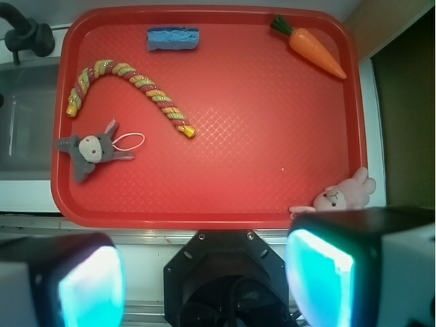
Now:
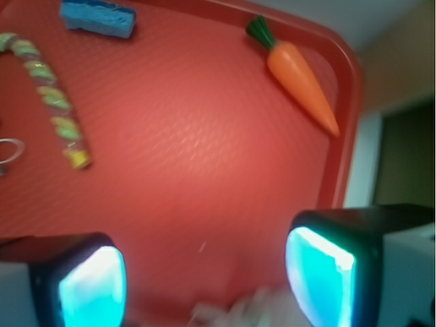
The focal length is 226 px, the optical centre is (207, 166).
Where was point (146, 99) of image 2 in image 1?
[218, 84]
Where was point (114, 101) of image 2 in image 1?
[198, 90]
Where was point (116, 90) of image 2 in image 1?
[197, 84]
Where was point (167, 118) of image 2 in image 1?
[235, 94]
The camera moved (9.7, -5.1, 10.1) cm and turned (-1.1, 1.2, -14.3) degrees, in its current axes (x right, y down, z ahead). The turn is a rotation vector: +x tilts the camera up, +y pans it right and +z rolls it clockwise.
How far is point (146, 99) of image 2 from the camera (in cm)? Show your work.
In image 1: (218, 84)
Lens distortion: small
Without the rotation = (218, 84) rotated by (1.1, -1.2, 14.3) degrees = (234, 84)
Shift in x = 234 - 146 = 88 px
Pixels from centre = 234 - 207 = 27 px
Depth = (focal length · move right - pixels from centre · move ahead) / shift = (226 · 9.7 - 27 · 10.1) / 88 = (2192.2 - 272.7) / 88 = 1919.5 / 88 = 21.8 cm
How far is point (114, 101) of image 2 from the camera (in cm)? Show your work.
In image 1: (198, 90)
Lens distortion: small
Without the rotation = (198, 90) rotated by (1.1, -1.2, 14.3) degrees = (213, 85)
Shift in x = 213 - 114 = 99 px
Pixels from centre = 213 - 207 = 6 px
Depth = (focal length · move right - pixels from centre · move ahead) / shift = (226 · 9.7 - 6 · 10.1) / 99 = (2192.2 - 60.6) / 99 = 2131.6 / 99 = 21.5 cm
